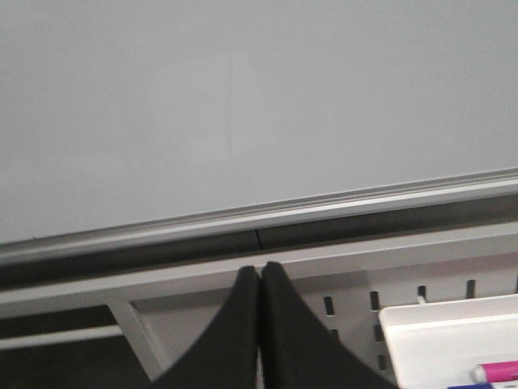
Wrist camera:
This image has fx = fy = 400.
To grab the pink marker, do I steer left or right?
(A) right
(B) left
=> (A)
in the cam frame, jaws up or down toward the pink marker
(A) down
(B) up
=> (A)
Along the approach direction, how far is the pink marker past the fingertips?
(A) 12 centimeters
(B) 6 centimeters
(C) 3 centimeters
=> (A)
